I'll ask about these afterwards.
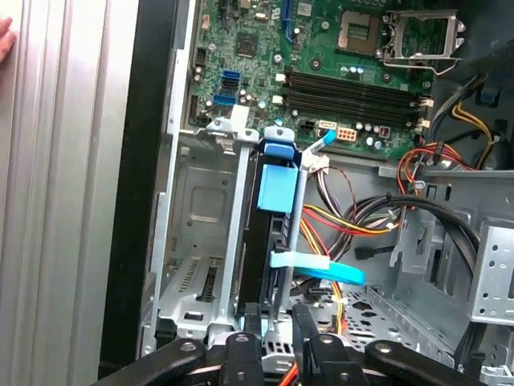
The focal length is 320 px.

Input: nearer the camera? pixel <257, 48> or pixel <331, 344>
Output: pixel <331, 344>
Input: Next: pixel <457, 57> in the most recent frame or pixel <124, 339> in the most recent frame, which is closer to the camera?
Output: pixel <124, 339> in the most recent frame
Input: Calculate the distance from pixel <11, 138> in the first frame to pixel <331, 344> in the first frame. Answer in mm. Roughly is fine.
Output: 375 mm
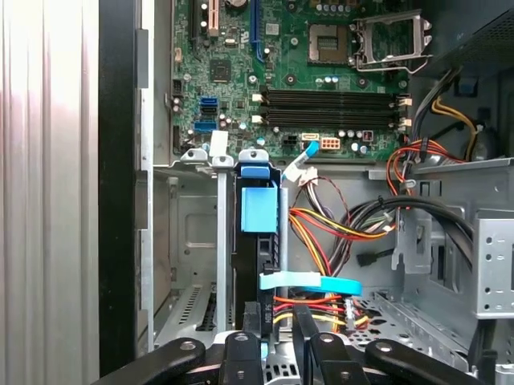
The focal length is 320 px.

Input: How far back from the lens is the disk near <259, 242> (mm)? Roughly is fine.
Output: 192 mm
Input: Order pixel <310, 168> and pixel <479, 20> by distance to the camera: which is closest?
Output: pixel <479, 20>
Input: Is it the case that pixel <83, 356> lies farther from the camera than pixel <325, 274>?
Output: yep
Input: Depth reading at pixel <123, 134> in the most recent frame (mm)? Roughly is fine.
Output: 166 mm
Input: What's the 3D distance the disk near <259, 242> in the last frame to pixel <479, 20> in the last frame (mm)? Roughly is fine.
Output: 245 mm
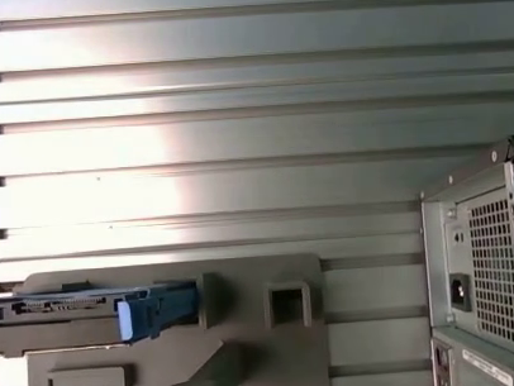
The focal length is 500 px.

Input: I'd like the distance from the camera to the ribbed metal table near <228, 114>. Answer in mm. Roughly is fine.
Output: 392 mm
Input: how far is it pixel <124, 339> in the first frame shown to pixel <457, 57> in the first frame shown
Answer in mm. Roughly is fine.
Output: 371 mm
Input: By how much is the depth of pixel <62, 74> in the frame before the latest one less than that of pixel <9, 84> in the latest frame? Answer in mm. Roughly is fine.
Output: 77 mm
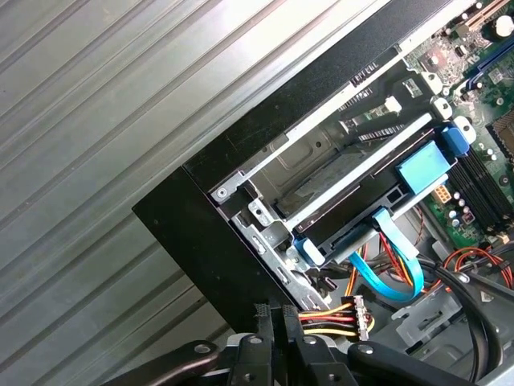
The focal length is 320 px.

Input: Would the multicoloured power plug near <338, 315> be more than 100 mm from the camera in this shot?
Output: yep
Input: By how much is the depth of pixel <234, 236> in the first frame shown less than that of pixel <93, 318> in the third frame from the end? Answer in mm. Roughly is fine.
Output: 151 mm
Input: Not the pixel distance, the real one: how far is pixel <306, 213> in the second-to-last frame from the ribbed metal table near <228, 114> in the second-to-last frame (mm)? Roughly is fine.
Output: 96 mm
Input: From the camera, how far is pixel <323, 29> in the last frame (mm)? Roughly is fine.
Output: 331 mm
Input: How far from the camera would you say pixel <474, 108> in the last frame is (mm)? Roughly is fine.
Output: 327 mm
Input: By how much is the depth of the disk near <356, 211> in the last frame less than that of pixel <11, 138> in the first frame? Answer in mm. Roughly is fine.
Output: 136 mm
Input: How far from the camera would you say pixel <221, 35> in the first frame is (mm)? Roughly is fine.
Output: 316 mm
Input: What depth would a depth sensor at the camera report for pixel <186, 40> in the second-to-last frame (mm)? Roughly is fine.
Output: 402 mm
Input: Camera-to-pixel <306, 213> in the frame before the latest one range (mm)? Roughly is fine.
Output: 376 mm
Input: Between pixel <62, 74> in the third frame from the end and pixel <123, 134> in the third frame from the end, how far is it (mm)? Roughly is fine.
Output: 239 mm
